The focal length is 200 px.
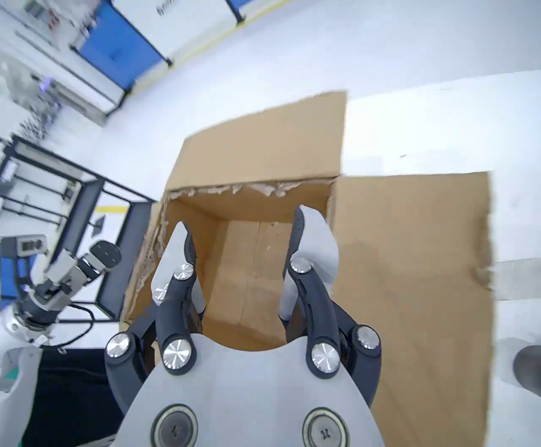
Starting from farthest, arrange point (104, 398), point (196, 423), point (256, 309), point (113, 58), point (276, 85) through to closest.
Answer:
point (113, 58), point (276, 85), point (104, 398), point (256, 309), point (196, 423)

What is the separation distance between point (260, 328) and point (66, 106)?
18.327 feet

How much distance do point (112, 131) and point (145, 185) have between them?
2.071m

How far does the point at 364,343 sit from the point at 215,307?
398mm

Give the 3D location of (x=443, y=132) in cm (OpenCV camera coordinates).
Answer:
(29.6, -14.4, 31.5)

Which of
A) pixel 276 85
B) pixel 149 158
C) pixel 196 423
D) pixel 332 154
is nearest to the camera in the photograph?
pixel 196 423

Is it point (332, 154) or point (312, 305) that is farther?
point (332, 154)

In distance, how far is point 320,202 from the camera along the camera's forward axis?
10.86 inches

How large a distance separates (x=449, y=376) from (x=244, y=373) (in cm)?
16.7

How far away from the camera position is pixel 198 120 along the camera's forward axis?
81.90 inches

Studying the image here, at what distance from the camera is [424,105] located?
343 millimetres

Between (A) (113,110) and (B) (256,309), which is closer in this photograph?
(B) (256,309)

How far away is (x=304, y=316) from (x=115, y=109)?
518.5cm

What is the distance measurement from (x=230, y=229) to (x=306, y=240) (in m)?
0.384

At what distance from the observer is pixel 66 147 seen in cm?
375.5

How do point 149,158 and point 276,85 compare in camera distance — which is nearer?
point 276,85

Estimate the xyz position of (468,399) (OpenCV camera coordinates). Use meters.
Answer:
(0.138, 0.121, 0.118)

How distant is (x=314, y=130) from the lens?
246mm

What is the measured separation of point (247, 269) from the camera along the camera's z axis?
16.26 inches

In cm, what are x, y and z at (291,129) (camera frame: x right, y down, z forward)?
(3.5, -11.8, 26.5)

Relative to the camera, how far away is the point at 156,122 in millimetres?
2581

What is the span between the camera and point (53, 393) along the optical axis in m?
0.503

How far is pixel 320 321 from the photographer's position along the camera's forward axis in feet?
0.221
